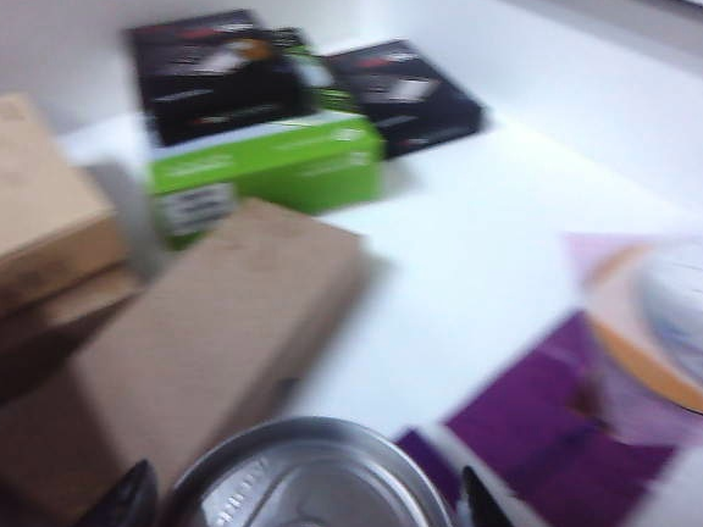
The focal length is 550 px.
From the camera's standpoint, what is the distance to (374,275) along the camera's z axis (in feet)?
1.06

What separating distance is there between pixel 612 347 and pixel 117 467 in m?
0.24

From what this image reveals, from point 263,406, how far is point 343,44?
375 millimetres

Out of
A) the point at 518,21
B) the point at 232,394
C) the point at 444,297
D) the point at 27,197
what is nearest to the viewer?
the point at 232,394

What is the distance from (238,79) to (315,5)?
0.614 ft

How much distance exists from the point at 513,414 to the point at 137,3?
1.248 feet

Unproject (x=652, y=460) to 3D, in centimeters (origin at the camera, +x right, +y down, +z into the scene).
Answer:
(13.2, 8.7, 24.5)

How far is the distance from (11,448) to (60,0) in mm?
306

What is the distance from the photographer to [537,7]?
334 mm

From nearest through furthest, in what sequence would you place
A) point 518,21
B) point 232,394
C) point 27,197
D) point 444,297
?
point 232,394 → point 27,197 → point 444,297 → point 518,21

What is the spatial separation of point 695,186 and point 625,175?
4.2 cm

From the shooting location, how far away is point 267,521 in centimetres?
11.4

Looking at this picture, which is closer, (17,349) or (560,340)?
(17,349)

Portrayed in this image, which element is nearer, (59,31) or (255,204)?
(255,204)

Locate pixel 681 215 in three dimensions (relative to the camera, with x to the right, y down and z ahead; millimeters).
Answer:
(189, -28, 317)

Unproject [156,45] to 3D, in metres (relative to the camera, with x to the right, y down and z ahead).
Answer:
(-0.134, -0.150, 0.385)

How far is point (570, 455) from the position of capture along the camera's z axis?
0.808 feet

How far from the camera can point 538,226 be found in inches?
13.90

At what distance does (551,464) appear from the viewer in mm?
244

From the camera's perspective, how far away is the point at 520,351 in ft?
0.94

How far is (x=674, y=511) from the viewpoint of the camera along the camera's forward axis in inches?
9.02

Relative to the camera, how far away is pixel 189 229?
326 mm

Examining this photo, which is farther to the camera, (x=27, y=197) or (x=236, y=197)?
(x=236, y=197)
